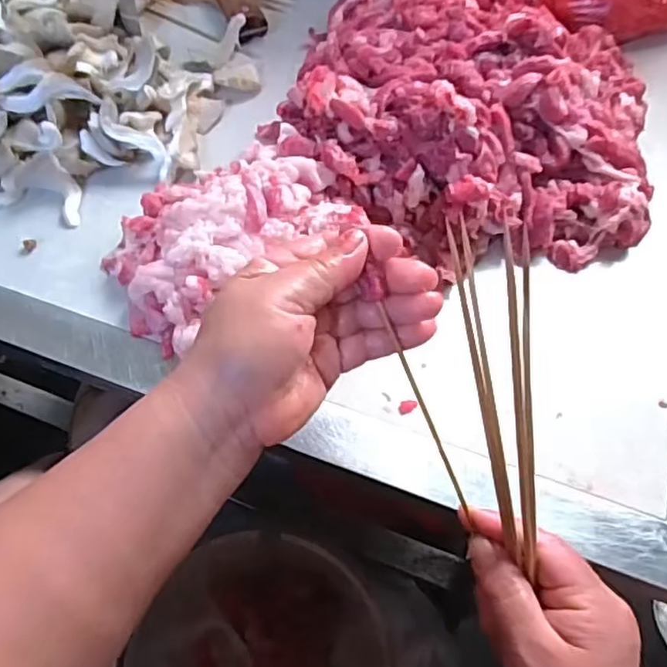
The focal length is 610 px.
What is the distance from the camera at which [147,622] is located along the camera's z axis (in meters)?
0.54

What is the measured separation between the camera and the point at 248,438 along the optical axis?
287 mm

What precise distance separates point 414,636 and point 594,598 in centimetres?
30.1

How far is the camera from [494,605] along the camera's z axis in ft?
1.01

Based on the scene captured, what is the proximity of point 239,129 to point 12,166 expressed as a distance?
0.605ft

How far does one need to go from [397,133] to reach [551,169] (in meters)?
0.11

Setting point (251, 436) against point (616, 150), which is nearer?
point (251, 436)

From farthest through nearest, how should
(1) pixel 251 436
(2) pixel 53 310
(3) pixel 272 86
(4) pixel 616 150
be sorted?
(3) pixel 272 86
(4) pixel 616 150
(2) pixel 53 310
(1) pixel 251 436

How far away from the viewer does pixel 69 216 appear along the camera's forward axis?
0.45m

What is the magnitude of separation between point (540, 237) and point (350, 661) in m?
0.42

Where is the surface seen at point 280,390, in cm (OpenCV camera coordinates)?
(-2.6, 2.7, 28.8)

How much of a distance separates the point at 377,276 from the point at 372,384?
103 millimetres

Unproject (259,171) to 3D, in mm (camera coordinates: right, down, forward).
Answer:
(-52, -111, 414)

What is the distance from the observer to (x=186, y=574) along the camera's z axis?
1.808 ft

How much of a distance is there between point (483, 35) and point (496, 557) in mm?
355

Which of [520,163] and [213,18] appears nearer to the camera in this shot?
[520,163]

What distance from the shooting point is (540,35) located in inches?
17.37

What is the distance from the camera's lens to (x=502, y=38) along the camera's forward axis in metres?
0.45

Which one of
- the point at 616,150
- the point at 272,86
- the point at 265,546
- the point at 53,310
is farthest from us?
the point at 265,546

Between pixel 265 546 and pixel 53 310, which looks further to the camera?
pixel 265 546

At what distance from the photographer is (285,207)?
40.7 cm

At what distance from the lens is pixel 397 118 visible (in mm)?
433

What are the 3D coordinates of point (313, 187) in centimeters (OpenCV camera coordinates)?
(-1.6, -10.3, 43.2)
